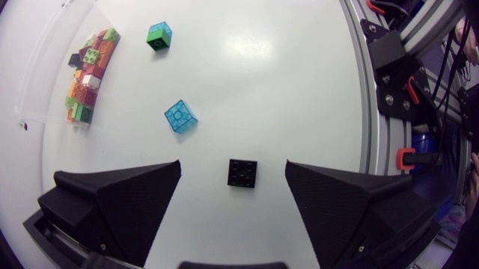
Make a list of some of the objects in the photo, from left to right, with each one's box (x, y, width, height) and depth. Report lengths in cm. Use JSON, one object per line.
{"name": "white toy brick", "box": [82, 75, 19, 15], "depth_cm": 25.0}
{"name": "red toy brick", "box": [82, 90, 15, 18], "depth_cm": 25.4}
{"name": "red toy brick", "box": [85, 65, 20, 13], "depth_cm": 26.0}
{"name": "orange toy brick", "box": [96, 54, 13, 15], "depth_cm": 27.0}
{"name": "orange toy brick", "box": [99, 41, 16, 17], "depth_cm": 26.8}
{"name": "green toy brick", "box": [103, 28, 17, 16], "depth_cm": 26.6}
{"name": "green toy brick", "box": [147, 29, 24, 22], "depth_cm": 24.1}
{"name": "translucent blue toy brick", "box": [149, 22, 23, 17], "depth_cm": 23.8}
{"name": "translucent blue toy brick", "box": [165, 100, 33, 34], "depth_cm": 21.2}
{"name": "black toy brick", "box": [228, 159, 29, 29], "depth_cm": 18.7}

